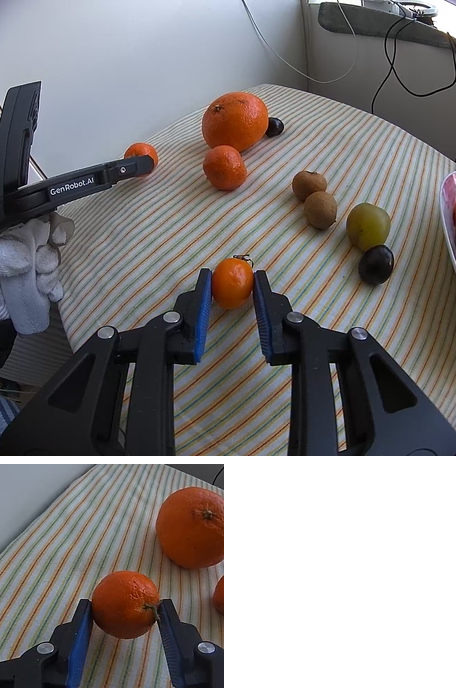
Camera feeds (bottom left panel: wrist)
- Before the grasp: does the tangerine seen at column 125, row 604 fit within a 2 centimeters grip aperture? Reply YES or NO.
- NO
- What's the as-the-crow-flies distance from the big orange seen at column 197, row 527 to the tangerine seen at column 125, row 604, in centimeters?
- Roughly 9.1 centimeters.
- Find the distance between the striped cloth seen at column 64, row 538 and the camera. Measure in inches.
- Close to 6.9 inches.
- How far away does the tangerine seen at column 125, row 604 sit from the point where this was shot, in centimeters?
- 10.4 centimeters or so.
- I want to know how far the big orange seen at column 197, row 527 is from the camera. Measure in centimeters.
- Roughly 16.4 centimeters.
